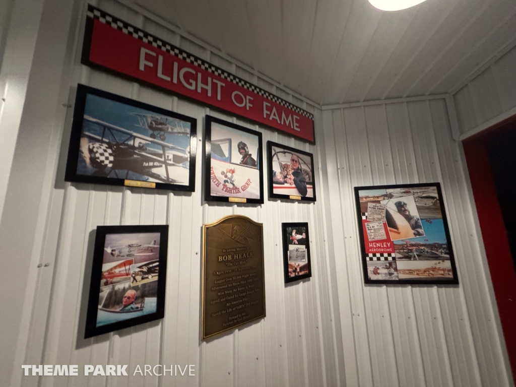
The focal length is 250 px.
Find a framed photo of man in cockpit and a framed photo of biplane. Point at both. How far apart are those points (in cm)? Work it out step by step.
Framed photo of man in cockpit: pixel (232, 163), depth ~ 146.7 cm
Framed photo of biplane: pixel (129, 143), depth ~ 115.3 cm
Difference across the image ~ 44.6 cm
Depth difference = 146.7 - 115.3 = 31.4 cm
Distance = sqrt(difference across the image**2 + depth difference**2) = sqrt(44.6**2 + 31.4**2) = 54.5 cm
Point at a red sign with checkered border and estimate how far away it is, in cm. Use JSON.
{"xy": [185, 75], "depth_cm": 135.6}
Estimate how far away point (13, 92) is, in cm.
93.9
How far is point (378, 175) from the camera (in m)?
1.906
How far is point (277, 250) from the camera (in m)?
1.584
